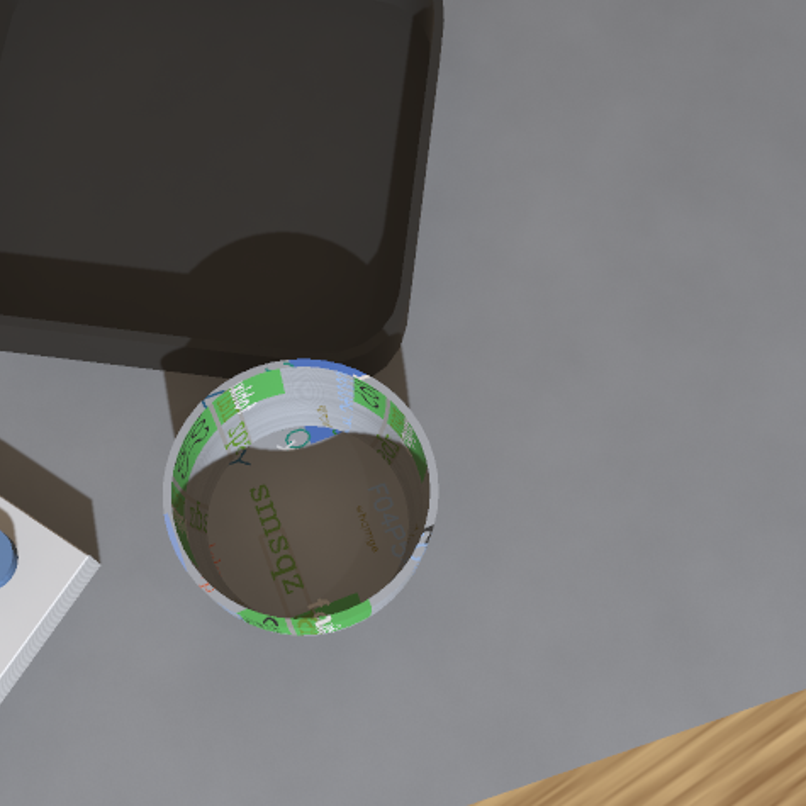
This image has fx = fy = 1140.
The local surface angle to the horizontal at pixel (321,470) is 0 degrees.
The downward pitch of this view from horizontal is 72 degrees.
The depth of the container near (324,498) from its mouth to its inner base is 2 inches.
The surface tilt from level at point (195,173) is 0 degrees.
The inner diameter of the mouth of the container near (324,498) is 3 inches.
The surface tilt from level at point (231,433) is 82 degrees.
